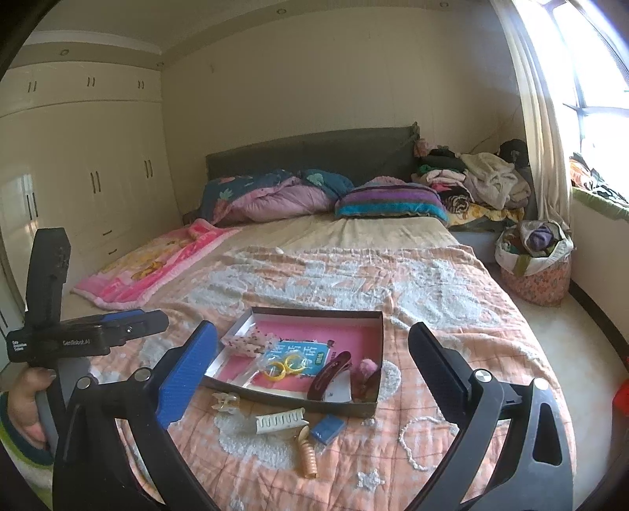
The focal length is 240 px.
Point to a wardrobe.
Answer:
(79, 176)

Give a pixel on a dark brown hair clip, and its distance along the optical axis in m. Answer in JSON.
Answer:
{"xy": [328, 375], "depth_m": 0.343}

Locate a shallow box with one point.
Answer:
(377,353)

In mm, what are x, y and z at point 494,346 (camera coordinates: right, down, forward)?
(334, 164, 329)

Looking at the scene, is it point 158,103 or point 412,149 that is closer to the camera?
point 412,149

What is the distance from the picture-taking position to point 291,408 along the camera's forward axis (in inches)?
12.51

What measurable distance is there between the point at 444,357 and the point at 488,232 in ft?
5.730

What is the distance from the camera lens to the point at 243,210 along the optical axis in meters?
1.468

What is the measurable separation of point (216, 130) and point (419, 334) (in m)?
2.879

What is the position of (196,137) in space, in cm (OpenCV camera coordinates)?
(-137.4, -142.4, 235.7)

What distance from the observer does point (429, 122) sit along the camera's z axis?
71.10 inches

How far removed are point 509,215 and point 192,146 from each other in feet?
10.552

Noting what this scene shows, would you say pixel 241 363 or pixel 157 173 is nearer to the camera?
pixel 241 363

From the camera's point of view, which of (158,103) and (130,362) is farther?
(158,103)

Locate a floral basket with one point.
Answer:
(534, 263)

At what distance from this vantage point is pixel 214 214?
4.858ft

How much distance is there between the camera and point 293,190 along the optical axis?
148.4 centimetres

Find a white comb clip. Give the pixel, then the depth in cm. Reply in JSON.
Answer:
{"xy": [279, 420], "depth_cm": 27.6}

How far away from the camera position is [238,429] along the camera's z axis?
286mm

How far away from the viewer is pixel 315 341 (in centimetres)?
45.9

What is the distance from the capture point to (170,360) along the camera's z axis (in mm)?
78

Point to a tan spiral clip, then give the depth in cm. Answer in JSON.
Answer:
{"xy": [308, 454], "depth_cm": 23.9}

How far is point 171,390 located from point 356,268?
710mm
